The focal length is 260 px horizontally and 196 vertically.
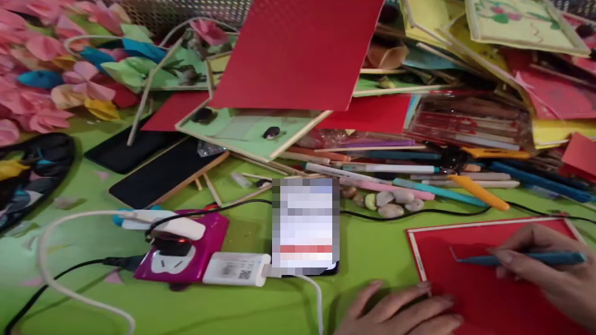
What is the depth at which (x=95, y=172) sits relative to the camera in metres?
0.423

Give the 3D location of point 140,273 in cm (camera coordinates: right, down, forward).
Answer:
(-15.1, 13.9, 27.4)

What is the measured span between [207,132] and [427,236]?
1.071ft

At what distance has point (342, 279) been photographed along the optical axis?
9.99 inches

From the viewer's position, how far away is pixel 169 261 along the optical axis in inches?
10.75

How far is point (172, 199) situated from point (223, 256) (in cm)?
13.6

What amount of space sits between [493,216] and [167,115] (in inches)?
19.51

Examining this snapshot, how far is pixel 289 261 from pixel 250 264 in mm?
38

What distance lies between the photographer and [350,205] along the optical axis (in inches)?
12.28

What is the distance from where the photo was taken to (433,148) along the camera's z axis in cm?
32.7

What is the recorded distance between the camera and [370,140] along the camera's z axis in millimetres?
362

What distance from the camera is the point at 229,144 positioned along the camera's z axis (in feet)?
1.113

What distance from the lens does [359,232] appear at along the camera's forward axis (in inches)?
11.29

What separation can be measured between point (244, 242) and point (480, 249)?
27.0 centimetres

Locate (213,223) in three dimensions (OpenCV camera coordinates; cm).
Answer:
(-8.9, 8.1, 29.9)

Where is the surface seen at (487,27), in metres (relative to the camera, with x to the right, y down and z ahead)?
(0.215, -0.211, 0.292)

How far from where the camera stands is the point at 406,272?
0.244 meters

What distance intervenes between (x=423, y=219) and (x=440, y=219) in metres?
0.021
